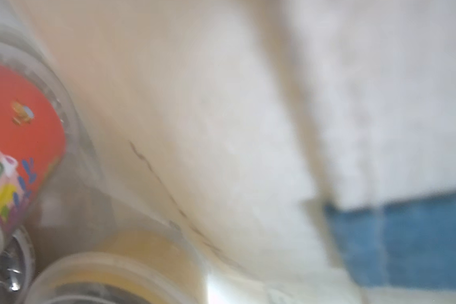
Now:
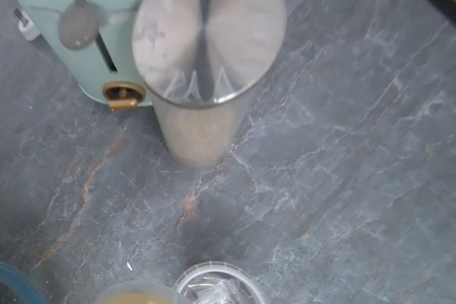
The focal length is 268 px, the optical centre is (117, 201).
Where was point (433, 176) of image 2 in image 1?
out of view
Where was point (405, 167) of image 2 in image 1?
out of view
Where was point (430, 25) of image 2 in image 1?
out of view
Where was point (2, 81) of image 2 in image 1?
out of view
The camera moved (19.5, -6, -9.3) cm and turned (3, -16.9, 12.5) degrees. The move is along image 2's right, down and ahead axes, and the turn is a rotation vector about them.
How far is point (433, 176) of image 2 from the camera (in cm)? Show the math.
In image 1: out of view, so can't triangulate
Depth ≈ 21.8 cm
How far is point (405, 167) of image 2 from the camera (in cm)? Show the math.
In image 1: out of view, so can't triangulate
Depth ≈ 22.4 cm
